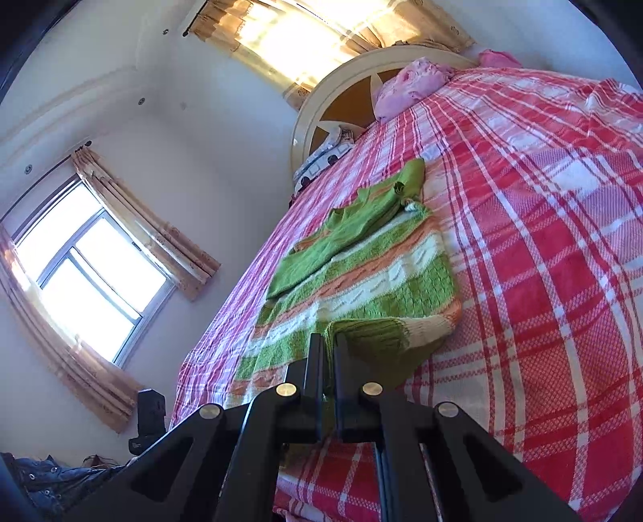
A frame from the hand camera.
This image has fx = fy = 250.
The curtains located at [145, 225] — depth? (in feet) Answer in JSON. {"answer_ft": 4.9}
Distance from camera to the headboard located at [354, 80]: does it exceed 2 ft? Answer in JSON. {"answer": true}
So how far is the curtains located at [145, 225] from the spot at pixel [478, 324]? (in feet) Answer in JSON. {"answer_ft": 6.7}
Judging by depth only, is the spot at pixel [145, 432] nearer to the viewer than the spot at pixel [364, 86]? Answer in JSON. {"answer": true}
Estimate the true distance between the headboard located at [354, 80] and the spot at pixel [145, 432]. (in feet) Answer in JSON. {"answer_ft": 6.7}
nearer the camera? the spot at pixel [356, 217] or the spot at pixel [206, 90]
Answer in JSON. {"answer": "spot at pixel [356, 217]"}
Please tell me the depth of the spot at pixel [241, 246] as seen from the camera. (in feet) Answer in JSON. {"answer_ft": 7.0}
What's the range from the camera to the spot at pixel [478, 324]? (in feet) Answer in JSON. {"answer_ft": 0.5}
